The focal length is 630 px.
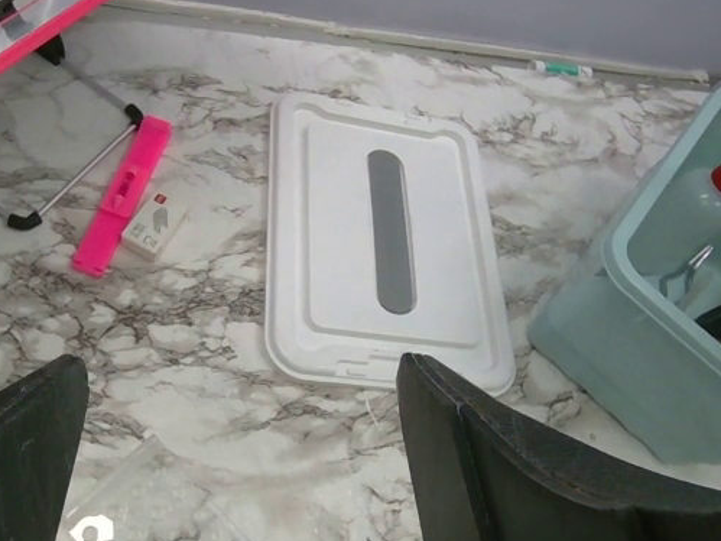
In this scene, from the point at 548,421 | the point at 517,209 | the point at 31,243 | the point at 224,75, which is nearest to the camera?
the point at 31,243

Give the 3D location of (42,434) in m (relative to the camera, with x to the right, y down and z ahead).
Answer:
(-0.060, 0.031, 0.110)

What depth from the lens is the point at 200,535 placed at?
39.9cm

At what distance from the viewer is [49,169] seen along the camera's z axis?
0.49m

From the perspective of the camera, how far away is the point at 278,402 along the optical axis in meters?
0.46

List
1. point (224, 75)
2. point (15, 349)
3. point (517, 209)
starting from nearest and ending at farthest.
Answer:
point (15, 349), point (224, 75), point (517, 209)

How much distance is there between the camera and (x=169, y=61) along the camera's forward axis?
587mm

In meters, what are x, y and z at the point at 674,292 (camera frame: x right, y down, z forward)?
(0.307, 0.023, 0.664)

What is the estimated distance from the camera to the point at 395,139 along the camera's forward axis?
62.1cm

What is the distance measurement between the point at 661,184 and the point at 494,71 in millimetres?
302

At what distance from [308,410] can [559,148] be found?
42.9 cm

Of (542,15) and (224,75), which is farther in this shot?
(542,15)

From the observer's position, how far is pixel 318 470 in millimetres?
450

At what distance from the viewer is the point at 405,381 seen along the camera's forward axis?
0.480 feet

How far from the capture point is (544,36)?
79.1 centimetres

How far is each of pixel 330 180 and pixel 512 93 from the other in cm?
28.9

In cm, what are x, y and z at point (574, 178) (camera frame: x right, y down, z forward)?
(22.4, -9.7, 70.4)

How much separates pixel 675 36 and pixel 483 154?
0.36 metres

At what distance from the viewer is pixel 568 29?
791 millimetres

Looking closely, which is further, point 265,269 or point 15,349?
point 265,269

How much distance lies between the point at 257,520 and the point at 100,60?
1.406ft

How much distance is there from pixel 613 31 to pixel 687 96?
13.6 cm

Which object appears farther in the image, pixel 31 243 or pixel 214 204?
pixel 214 204
